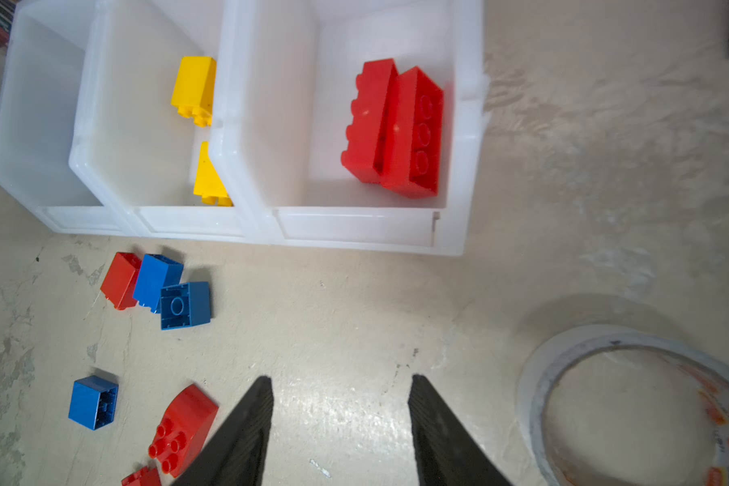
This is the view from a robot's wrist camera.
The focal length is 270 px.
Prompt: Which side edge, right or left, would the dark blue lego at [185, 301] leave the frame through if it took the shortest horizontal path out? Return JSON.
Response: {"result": "left"}

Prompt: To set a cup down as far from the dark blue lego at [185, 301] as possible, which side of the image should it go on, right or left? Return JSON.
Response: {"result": "right"}

